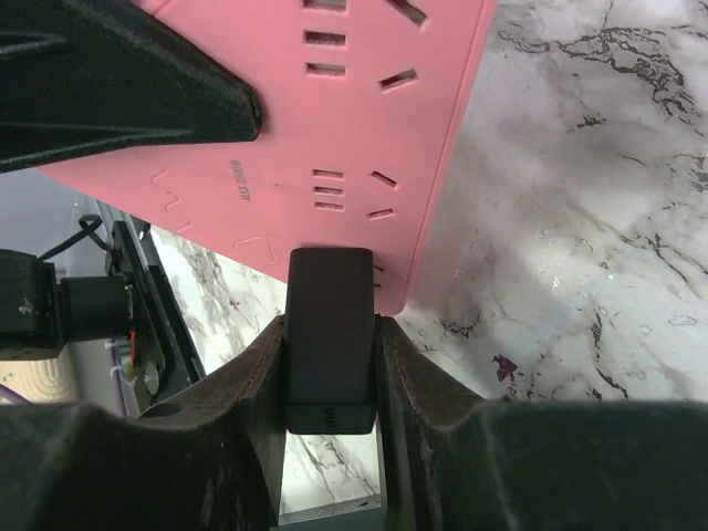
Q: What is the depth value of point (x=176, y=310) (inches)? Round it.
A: Depth: 16 inches.
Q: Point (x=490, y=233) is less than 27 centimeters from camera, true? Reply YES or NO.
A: YES
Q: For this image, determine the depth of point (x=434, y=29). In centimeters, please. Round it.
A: About 7 centimeters from the camera.
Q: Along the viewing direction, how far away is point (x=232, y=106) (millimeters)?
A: It's roughly 87 millimeters from the lens.
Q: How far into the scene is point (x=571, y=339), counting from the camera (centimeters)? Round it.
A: Depth: 14 centimeters.
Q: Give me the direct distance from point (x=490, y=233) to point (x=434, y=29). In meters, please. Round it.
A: It's about 0.09 meters.
